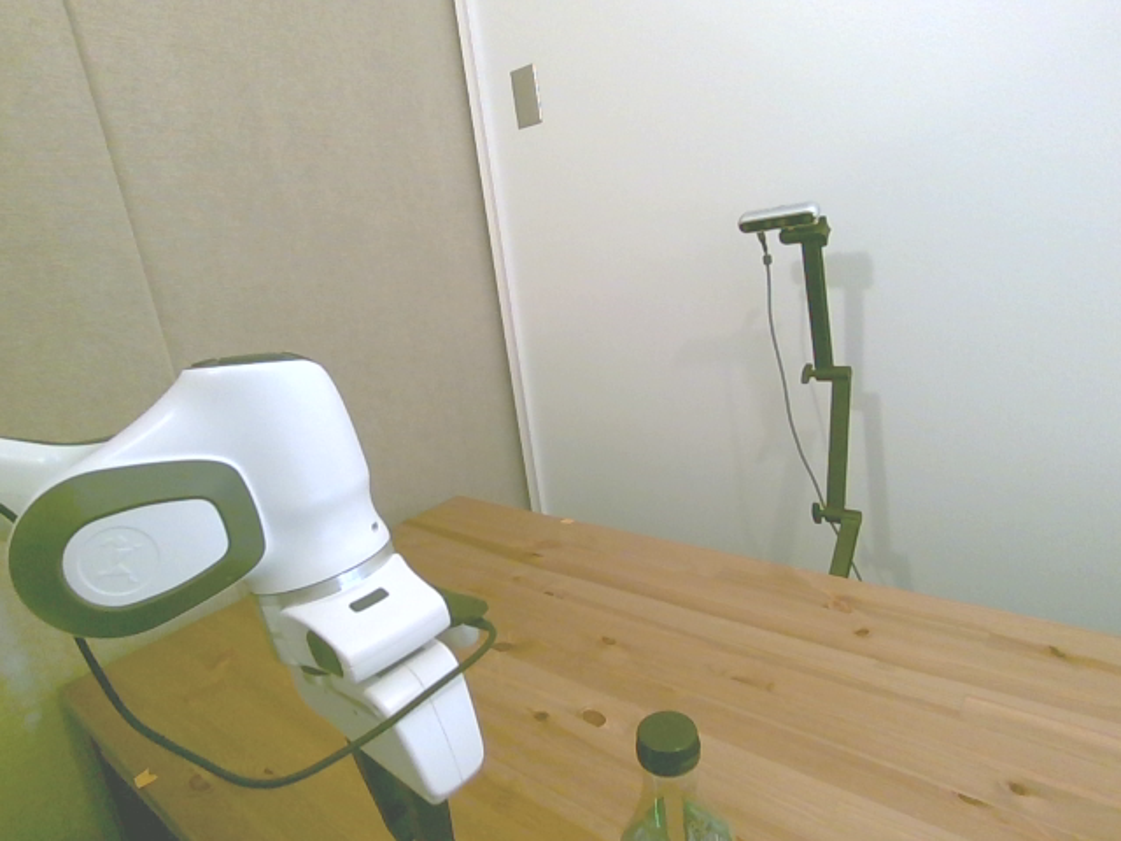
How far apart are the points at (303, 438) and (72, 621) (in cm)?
13.6
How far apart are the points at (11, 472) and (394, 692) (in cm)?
26.8
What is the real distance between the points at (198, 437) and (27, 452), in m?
0.147
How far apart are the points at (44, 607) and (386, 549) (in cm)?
16.6
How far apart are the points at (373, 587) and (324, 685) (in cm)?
10.6
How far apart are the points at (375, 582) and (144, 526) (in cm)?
12.4
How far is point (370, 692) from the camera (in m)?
0.357
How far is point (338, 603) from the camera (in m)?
0.383
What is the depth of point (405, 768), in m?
0.377
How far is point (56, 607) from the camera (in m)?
0.323
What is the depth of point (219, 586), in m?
0.352
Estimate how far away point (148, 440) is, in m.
0.350
